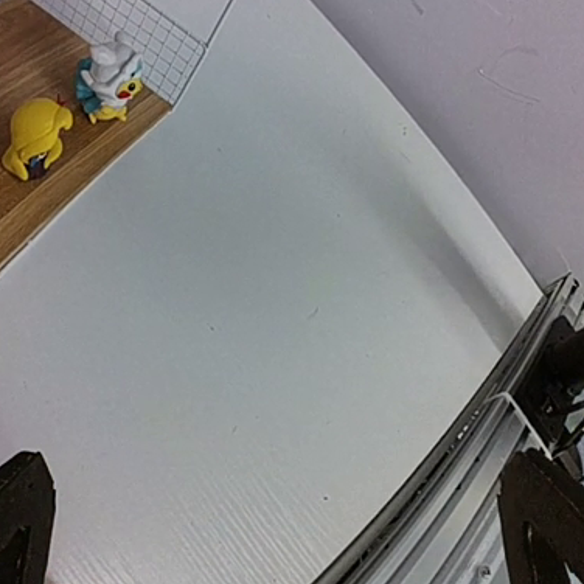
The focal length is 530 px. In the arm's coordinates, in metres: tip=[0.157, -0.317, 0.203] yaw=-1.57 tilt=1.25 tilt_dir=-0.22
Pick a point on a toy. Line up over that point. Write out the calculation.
Toy: pixel (39, 118)
Going straight down, the gripper lands at: (61, 547)
Offset right in the image ~ -0.083 m
Offset up in the image ~ 0.215 m
Image right, in the arm's axes = (cos(yaw), sin(yaw)) = (cos(-1.57), sin(-1.57)) = (0.001, -1.000)
Image up, in the arm's axes = (-sin(yaw), cos(yaw)) = (1.000, 0.001)
Move = offset right * image right + offset up * image up = -0.083 * (0.001, -1.000) + 0.215 * (1.000, 0.001) = (0.215, 0.083) m
New position = tip + move = (0.157, -0.317) + (0.215, 0.083) = (0.372, -0.234) m
Length of the move = sqrt(0.215**2 + 0.083**2) = 0.230 m
Lined up before the move (within 0.02 m)? 0.230 >= 0.02, so no
